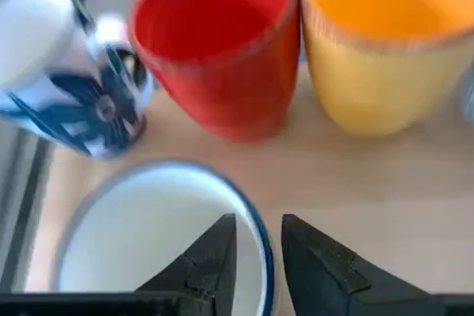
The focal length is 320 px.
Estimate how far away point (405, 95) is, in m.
0.15
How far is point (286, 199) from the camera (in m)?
0.22
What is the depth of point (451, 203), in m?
0.19
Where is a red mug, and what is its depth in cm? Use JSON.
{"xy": [215, 40], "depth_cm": 21.3}
